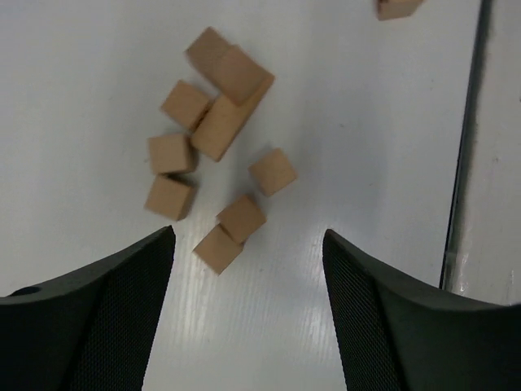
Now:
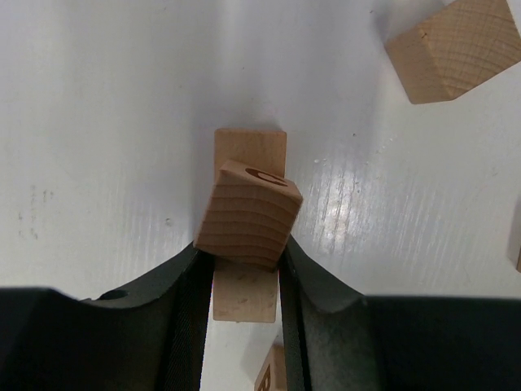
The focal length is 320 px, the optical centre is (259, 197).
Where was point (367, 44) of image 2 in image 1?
[210, 12]
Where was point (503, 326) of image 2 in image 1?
on the gripper
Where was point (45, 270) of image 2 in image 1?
[37, 128]
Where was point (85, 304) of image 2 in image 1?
on the gripper
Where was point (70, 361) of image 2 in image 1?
on the gripper
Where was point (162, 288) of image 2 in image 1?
on the gripper
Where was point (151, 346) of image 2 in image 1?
on the gripper
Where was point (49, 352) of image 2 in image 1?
on the gripper
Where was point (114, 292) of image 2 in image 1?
on the gripper
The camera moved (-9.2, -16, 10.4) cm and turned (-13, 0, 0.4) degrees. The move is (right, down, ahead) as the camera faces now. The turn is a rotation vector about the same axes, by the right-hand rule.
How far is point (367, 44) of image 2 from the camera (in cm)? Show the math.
Same point in image 1: (210, 12)
Lens distortion: small
Without the rotation = (210, 12) rotated by (13, 0, -0.4) degrees = (199, -101)
Shift in x = 199 − 367 = -168 px
Pixels from centre = 199 − 259 = -60 px
Depth = (focal length × move right − pixels from centre × move ahead) ÷ shift = (320 × (-9.2) − (-60) × 10.4) ÷ (-168) = (-2944 − (-624)) ÷ (-168) = -2320 ÷ (-168) = 13.8 cm
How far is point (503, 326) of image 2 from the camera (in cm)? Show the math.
Same point in image 1: it moves with the camera, so can't triangulate
Depth by eye ≈ 3.2 cm
